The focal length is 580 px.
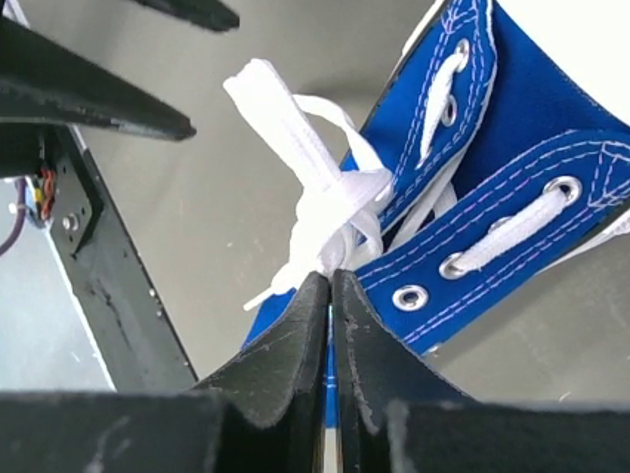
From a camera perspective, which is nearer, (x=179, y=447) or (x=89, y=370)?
(x=179, y=447)

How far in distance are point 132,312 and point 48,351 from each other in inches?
8.17

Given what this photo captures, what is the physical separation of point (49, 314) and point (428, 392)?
1.838 ft

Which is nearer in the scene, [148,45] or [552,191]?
[552,191]

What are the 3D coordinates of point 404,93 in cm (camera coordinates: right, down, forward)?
(3.0, -4.8, 19.0)

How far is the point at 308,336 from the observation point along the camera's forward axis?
10.0cm

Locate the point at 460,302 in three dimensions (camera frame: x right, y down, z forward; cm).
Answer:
(4.2, 1.9, 16.6)

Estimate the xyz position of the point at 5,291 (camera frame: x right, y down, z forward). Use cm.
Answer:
(-34.3, 6.1, 66.1)

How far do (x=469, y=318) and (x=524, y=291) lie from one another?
44mm

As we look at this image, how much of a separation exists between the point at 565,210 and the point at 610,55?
3.9cm

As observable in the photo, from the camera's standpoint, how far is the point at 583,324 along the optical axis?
0.632 feet

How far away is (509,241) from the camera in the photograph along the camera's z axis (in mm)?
146

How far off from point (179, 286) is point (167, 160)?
0.083m

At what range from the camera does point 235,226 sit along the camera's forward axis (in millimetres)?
329

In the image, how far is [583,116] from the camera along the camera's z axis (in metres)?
0.135

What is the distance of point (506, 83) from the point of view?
0.152 meters

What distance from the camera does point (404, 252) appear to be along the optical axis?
0.505 ft

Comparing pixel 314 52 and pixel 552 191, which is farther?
pixel 314 52

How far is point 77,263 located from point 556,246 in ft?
1.401

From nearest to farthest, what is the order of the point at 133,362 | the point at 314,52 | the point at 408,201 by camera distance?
the point at 408,201 < the point at 314,52 < the point at 133,362

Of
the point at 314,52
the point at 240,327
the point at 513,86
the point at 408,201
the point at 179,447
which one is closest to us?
the point at 179,447

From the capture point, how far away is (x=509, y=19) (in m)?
0.147

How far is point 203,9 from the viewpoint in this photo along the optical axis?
0.516ft
